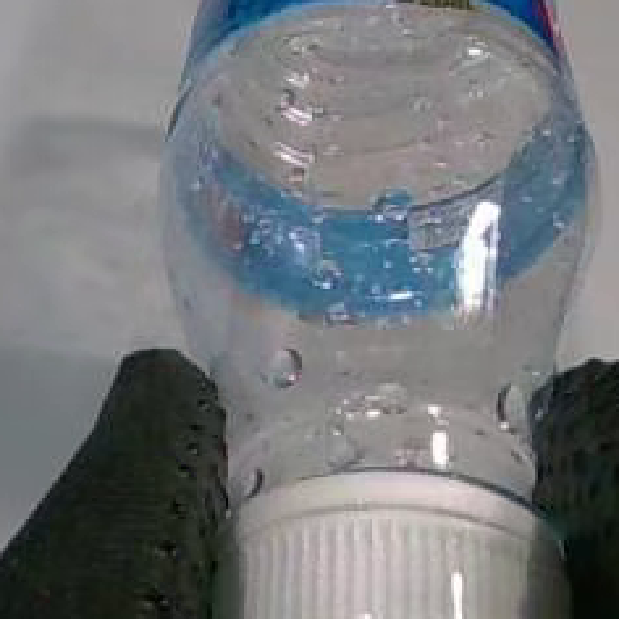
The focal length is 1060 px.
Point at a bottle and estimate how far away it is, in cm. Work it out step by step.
Pixel: (381, 158)
Edge pixels: (171, 274), (575, 274)
Apparent size = 575 - 171 = 404 px
Actual size: about 4.4 cm
Depth = focal length * actual size / apparent size = 1060 * 4.4 / 404 = 11.5 cm
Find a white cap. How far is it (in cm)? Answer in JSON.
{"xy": [392, 604], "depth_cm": 7.6}
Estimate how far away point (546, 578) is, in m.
0.082
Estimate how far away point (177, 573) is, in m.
0.071
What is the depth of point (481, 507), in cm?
8.2
